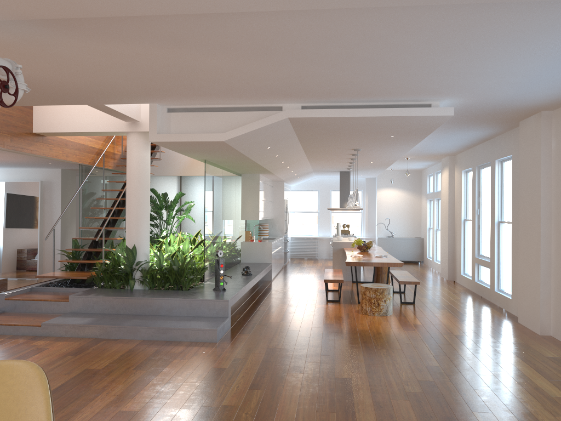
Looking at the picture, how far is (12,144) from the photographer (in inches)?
257

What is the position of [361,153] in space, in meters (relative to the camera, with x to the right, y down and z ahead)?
(1.45, -1.02, 8.70)

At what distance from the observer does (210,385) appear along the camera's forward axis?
13.4 feet

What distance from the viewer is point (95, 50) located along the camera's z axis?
3.75m

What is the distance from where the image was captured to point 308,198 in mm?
15493

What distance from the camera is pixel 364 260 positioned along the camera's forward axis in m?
7.69

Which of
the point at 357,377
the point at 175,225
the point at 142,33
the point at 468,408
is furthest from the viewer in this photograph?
the point at 175,225

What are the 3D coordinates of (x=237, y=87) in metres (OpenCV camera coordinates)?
(-0.43, -1.23, 4.84)

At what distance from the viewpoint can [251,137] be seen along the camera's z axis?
5.83 meters

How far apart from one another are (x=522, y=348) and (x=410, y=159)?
670 centimetres

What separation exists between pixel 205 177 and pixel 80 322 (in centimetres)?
283

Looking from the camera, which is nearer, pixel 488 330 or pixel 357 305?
pixel 488 330

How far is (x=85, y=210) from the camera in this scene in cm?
868

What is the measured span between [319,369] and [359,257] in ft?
12.4

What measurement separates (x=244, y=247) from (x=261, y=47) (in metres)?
7.06

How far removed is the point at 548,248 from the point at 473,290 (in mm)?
3425

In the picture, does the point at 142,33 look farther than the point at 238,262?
No

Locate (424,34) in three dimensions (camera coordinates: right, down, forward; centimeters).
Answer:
(100, -122, 336)

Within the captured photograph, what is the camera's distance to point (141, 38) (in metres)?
3.48

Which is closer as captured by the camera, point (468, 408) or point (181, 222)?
point (468, 408)

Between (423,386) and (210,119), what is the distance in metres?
3.62

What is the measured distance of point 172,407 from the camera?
12.0 ft

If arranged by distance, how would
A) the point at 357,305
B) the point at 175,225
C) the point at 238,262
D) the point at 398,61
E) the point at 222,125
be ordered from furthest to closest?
the point at 175,225 > the point at 238,262 > the point at 357,305 > the point at 222,125 > the point at 398,61
